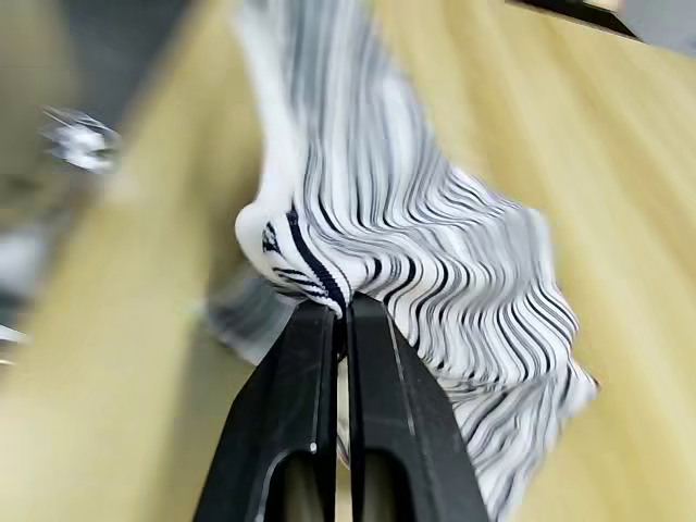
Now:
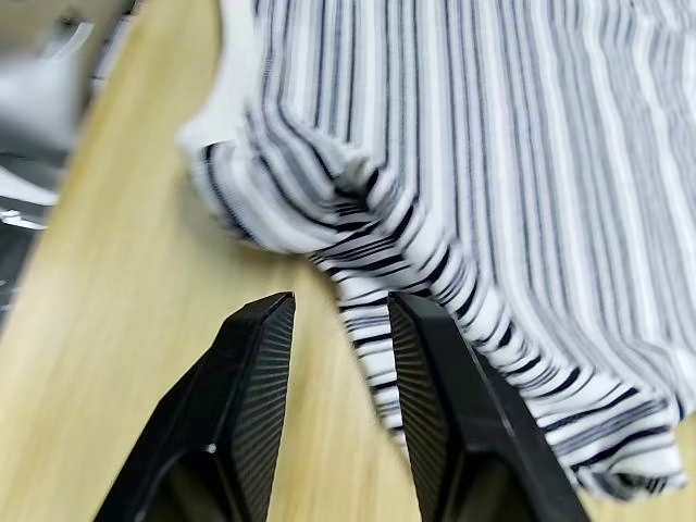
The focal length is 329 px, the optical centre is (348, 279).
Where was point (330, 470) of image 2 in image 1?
out of view
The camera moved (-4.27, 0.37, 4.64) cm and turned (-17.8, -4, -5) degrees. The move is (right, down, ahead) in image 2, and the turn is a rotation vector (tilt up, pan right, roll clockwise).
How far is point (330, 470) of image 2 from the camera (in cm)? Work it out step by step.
Same point in image 1: out of view, so can't triangulate
Estimated depth: about 13.7 cm
